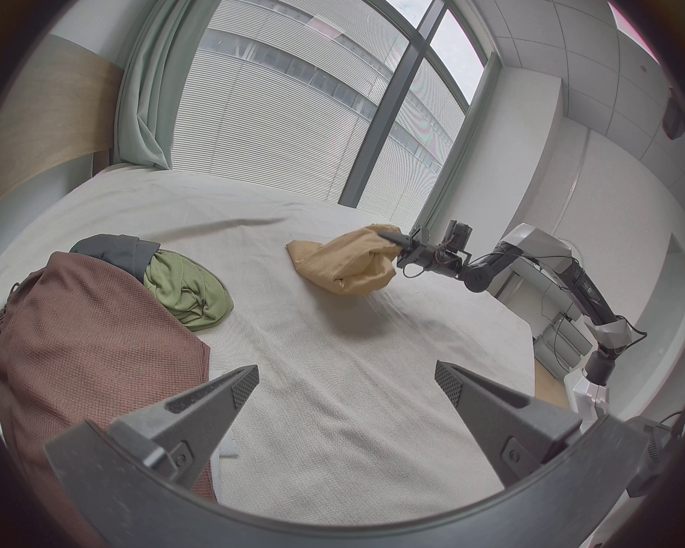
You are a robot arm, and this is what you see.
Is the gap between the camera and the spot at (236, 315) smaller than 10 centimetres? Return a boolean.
False
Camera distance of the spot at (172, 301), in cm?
17.7
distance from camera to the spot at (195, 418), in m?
0.042
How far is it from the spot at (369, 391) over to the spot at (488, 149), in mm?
2418
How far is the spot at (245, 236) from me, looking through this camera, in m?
0.417
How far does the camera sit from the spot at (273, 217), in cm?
58.4
